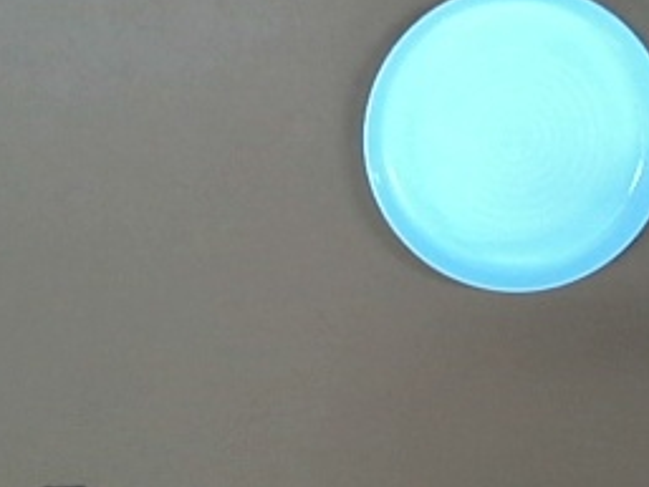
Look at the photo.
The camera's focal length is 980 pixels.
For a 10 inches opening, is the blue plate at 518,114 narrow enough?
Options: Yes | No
Yes

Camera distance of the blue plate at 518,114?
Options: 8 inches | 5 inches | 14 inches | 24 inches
24 inches

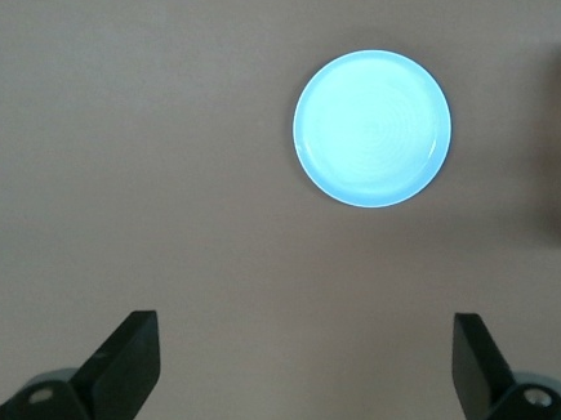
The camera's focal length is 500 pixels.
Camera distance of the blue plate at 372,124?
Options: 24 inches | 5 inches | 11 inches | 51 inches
24 inches

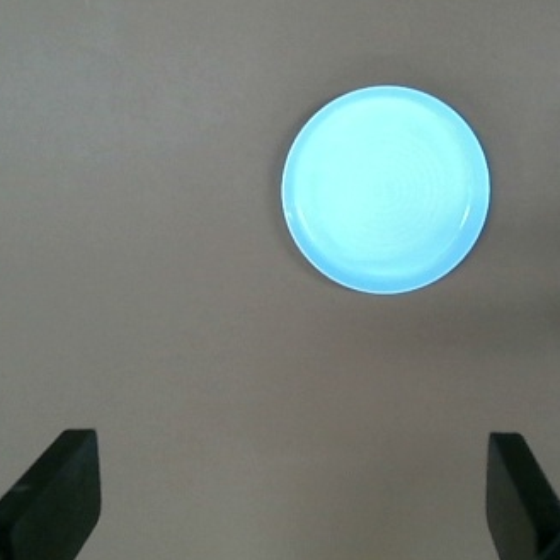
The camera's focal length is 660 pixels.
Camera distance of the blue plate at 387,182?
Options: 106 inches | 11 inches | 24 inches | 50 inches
24 inches

